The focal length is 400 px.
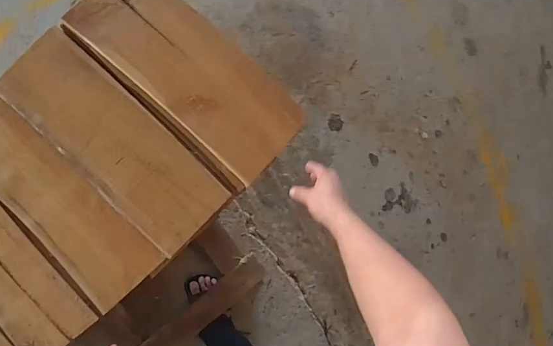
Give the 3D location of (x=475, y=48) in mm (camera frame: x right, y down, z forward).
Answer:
(992, -628, 1710)

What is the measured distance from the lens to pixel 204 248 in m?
1.135

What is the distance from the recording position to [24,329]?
2.115 feet

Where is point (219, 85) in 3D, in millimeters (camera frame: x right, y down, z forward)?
(-105, -174, 771)

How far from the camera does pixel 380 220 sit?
1.419 m

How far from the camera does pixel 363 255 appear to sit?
20.91 inches

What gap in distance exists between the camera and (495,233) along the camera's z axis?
5.448 ft

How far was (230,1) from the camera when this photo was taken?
4.296 ft

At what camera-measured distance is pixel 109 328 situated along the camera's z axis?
1102 millimetres

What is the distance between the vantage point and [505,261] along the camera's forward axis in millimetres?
1675

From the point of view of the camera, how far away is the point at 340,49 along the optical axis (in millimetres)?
1429
